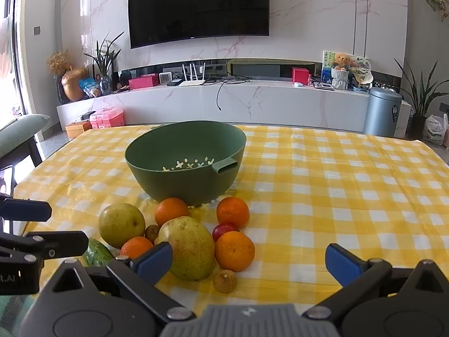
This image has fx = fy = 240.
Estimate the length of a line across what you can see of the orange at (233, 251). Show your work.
Real size ~ 4.3 cm
Opposite edges: (229, 269), (239, 232)
Size in the image = sqrt((239 - 229)**2 + (269 - 232)**2) = 38 px
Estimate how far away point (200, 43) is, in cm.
168.2
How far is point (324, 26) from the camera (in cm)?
148.8
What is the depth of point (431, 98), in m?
1.416
